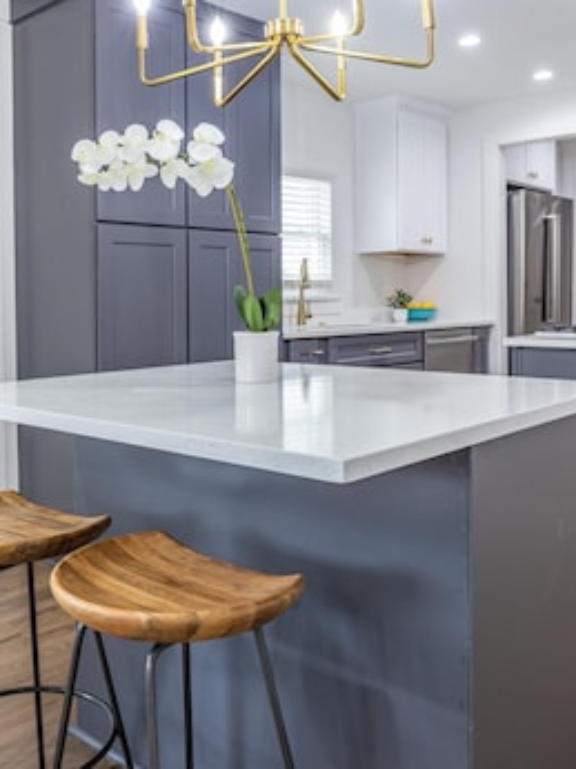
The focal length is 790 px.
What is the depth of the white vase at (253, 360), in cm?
192.9
